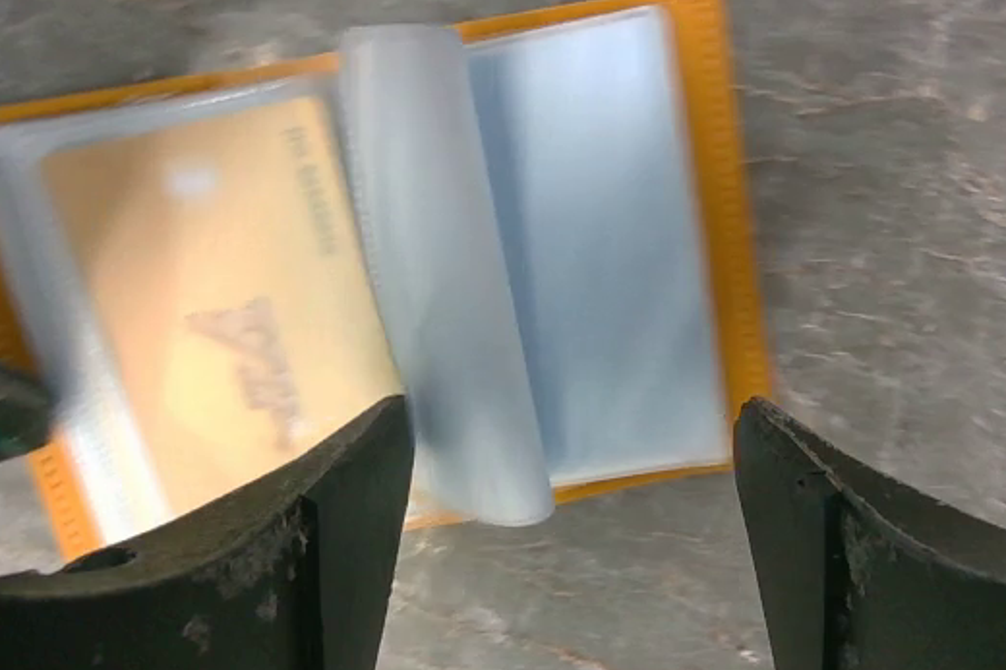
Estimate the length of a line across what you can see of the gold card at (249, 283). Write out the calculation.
Actual span ≈ 5.3 cm
Edges: (107, 337), (357, 243)
Apparent span = √((357 - 107)² + (337 - 243)²) = 267 px
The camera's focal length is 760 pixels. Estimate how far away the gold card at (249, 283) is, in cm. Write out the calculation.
Distance from the camera = focal length × actual span / apparent span = 760 × 5.3 / 267 = 15.1 cm
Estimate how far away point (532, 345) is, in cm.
16.8
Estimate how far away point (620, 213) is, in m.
0.166
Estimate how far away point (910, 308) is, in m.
0.183
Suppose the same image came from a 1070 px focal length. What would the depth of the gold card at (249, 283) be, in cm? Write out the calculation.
Distance from the camera = focal length × actual span / apparent span = 1070 × 5.3 / 267 = 21.2 cm
